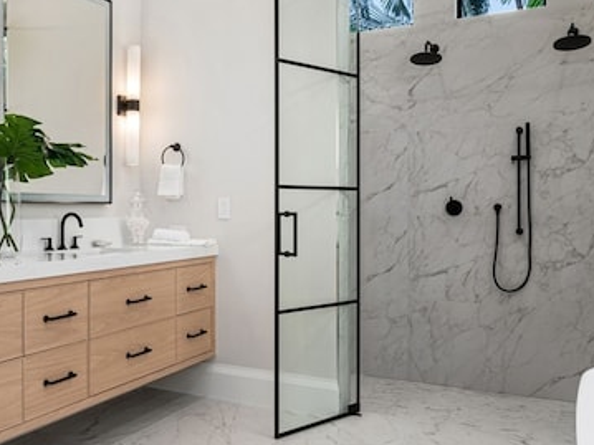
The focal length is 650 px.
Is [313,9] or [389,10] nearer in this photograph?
[313,9]

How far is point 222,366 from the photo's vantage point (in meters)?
3.89

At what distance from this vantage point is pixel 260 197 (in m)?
3.77

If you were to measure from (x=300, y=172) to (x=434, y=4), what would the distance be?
1708mm

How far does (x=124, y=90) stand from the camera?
3945 millimetres

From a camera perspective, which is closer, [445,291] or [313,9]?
[313,9]

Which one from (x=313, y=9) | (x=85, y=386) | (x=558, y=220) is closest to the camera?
(x=85, y=386)

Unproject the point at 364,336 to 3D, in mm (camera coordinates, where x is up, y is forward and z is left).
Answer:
(-784, 4617, -452)

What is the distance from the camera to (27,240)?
3189mm

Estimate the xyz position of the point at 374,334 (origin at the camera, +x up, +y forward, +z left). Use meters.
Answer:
(-0.77, 4.59, -0.52)

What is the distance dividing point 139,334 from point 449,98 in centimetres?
250

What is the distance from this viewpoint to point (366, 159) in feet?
15.1

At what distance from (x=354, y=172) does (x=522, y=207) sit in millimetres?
1150

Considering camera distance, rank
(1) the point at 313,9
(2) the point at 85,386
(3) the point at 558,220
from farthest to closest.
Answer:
(3) the point at 558,220 > (1) the point at 313,9 > (2) the point at 85,386

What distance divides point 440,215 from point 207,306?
65.2 inches

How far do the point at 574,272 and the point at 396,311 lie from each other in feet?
3.58

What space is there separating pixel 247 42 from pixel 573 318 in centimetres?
249

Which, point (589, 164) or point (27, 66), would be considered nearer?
point (27, 66)

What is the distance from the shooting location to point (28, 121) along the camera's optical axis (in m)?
2.72

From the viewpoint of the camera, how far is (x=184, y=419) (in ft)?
11.5

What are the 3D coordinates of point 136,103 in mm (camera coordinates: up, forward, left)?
(737, 3940, 990)

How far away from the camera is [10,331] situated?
2.32 meters

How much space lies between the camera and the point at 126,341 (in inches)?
119
